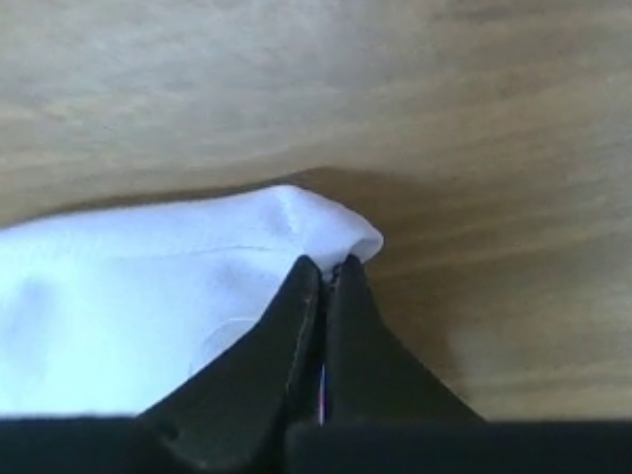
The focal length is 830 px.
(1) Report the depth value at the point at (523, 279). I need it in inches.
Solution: Approximately 6.2 in
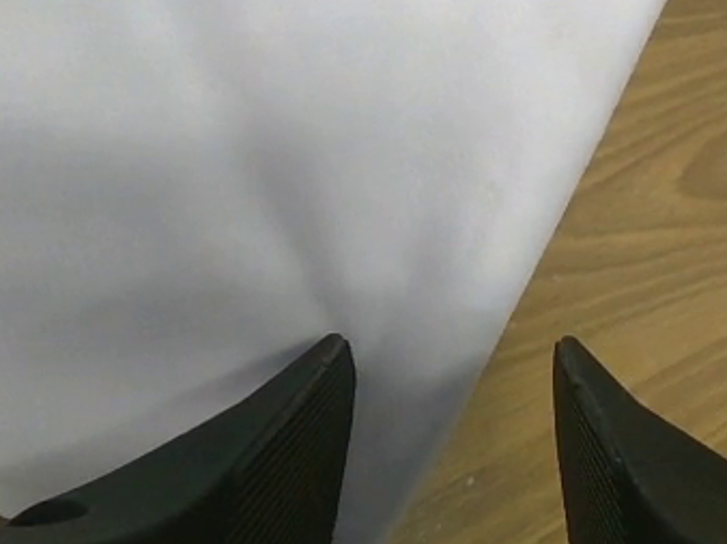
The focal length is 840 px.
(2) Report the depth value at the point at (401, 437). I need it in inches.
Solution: Approximately 6.3 in
